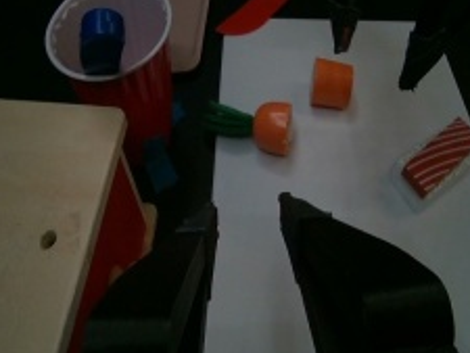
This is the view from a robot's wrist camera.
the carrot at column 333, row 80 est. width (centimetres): 3.8
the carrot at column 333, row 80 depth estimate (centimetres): 33.3
